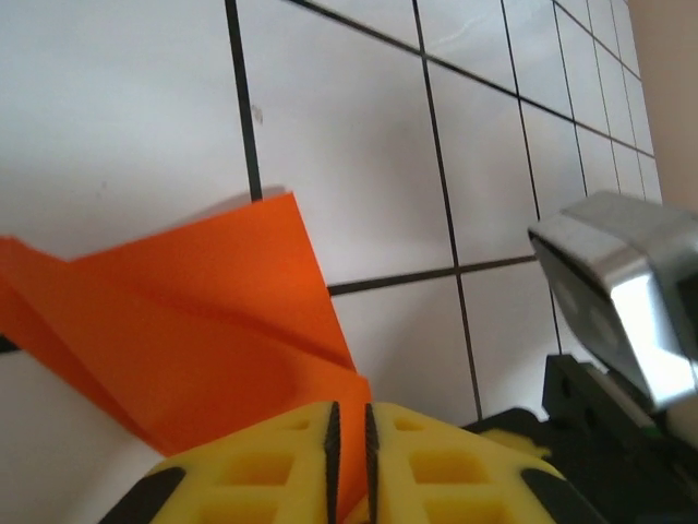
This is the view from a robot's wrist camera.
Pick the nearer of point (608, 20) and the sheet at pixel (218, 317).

sheet at pixel (218, 317)

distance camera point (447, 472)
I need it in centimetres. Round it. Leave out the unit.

7

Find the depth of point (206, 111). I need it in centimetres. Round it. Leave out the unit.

12

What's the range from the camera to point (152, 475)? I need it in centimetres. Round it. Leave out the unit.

6

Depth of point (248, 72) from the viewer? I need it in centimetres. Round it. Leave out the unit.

13

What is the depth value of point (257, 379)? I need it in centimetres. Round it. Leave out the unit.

12

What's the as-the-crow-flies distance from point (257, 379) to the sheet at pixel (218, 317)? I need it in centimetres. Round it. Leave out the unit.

2

